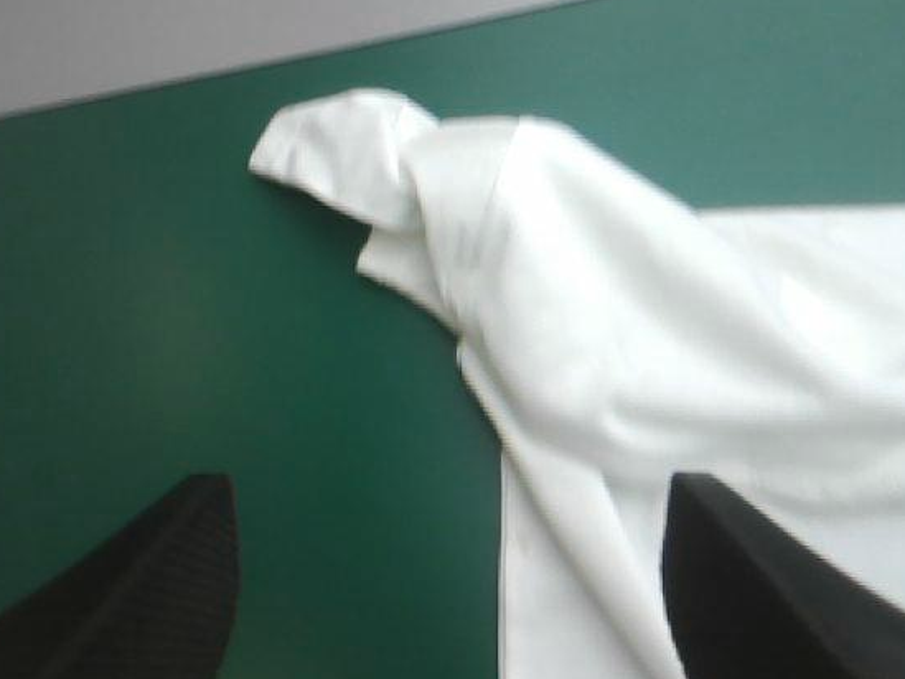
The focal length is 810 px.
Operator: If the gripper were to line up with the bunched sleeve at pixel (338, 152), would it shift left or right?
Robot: Left, judging by the image.
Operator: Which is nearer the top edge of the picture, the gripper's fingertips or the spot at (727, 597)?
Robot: The gripper's fingertips are closer to the top edge than the spot at (727, 597).
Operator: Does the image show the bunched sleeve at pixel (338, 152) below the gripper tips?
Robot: No.
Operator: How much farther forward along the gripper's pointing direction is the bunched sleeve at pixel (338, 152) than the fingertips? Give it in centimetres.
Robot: 26.8 cm.
